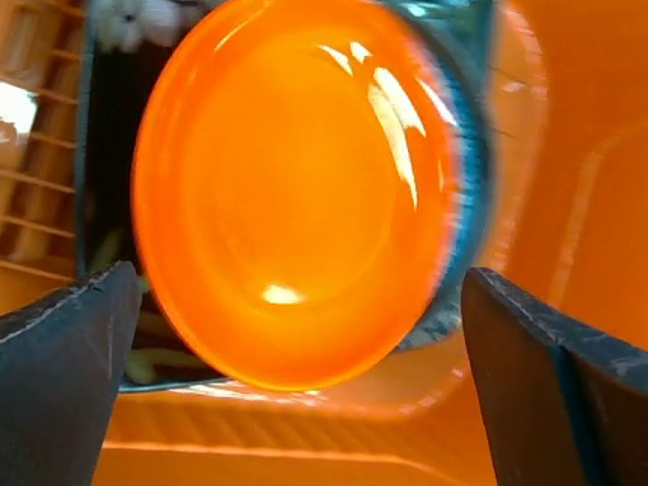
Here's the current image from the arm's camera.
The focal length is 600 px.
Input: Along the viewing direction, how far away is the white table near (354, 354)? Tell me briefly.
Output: I can't find the white table in this picture.
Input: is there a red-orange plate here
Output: yes
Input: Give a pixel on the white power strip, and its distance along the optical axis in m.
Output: I'd need a view that shows the white power strip, and this one doesn't.
